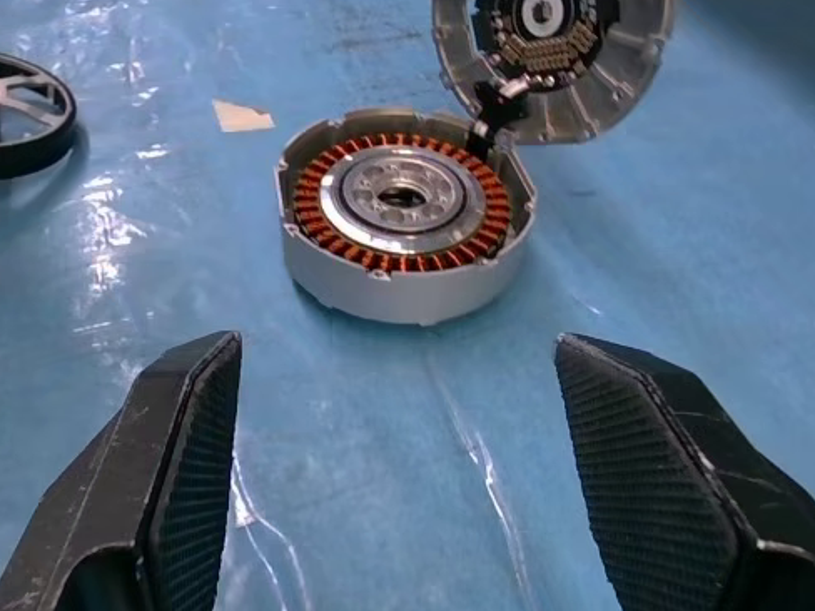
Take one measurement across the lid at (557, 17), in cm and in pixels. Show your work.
True size ~ 8.3 cm
Opposite edges: (433, 17), (673, 17)
Apparent size = 673 - 433 = 240 px
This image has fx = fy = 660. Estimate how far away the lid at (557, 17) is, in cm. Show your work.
Depth = focal length * true size / apparent size = 660 * 8.3 / 240 = 22.8 cm
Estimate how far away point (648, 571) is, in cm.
7.5
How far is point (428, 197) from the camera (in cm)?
23.6
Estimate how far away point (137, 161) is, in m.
0.287
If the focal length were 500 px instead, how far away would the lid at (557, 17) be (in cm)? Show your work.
Depth = focal length * true size / apparent size = 500 * 8.3 / 240 = 17.3 cm
